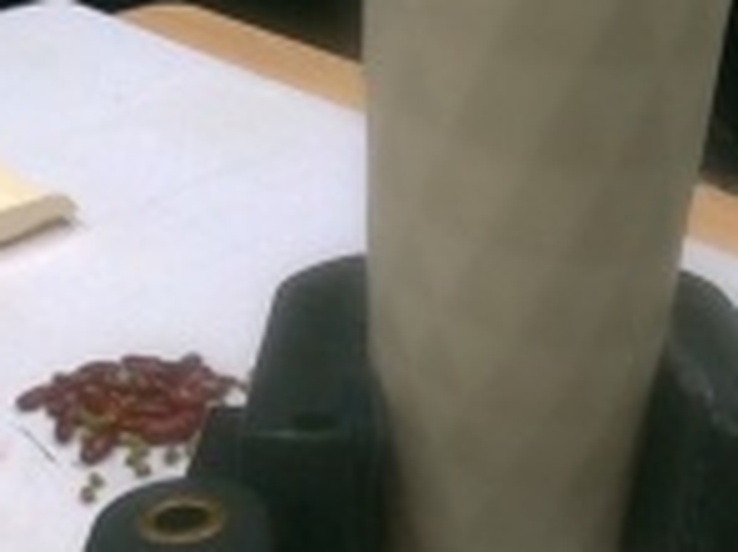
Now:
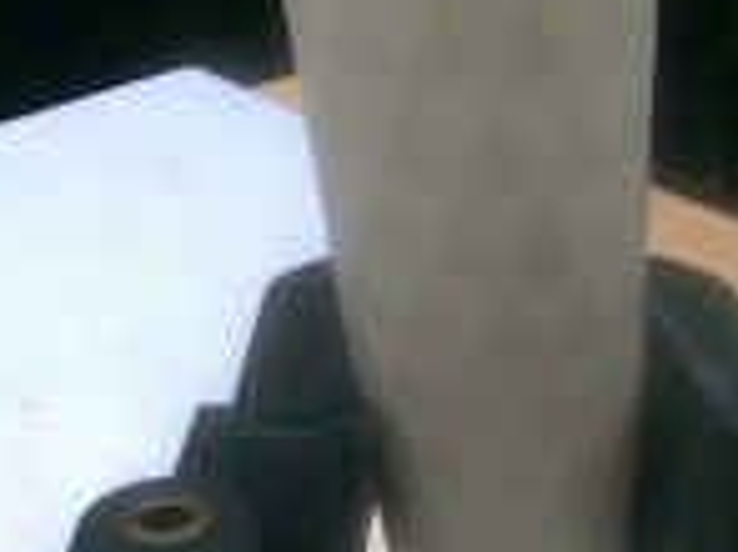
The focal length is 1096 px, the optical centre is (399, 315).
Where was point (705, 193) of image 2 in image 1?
hidden
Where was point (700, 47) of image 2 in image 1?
hidden
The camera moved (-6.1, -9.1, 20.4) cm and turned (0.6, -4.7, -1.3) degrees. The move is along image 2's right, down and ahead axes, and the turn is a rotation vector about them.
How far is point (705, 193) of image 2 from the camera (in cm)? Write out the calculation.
Same point in image 1: hidden, so can't triangulate
Estimated depth ~ 166.2 cm
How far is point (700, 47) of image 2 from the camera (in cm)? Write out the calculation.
Same point in image 1: hidden, so can't triangulate
Estimated depth ~ 152.8 cm
